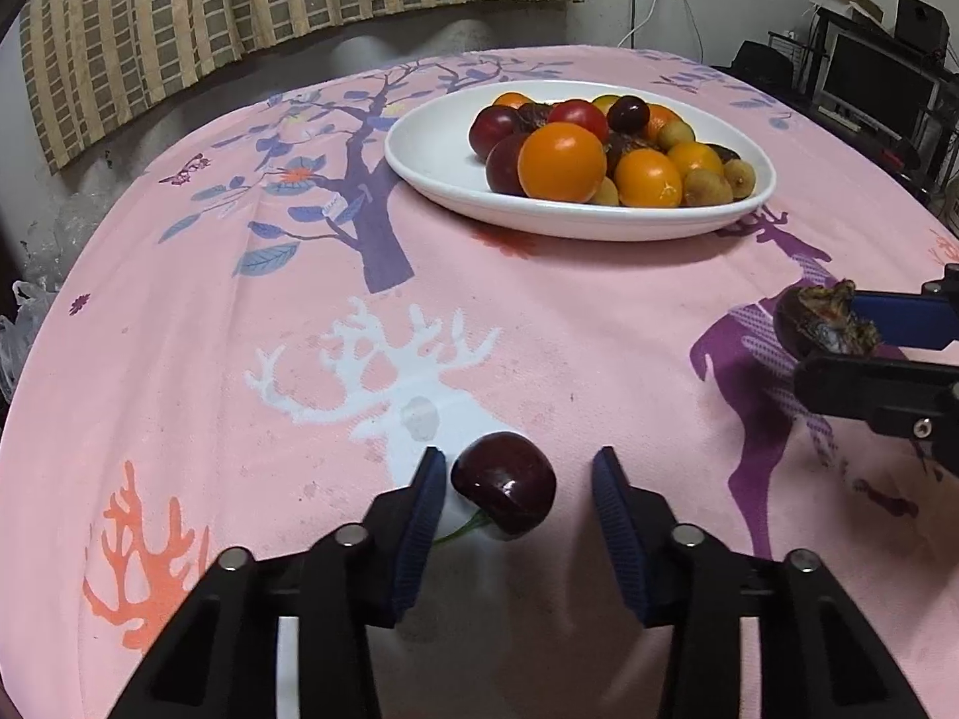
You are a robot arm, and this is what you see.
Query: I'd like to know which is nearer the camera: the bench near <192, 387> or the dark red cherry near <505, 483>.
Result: dark red cherry
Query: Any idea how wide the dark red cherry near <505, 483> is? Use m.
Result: 0.028
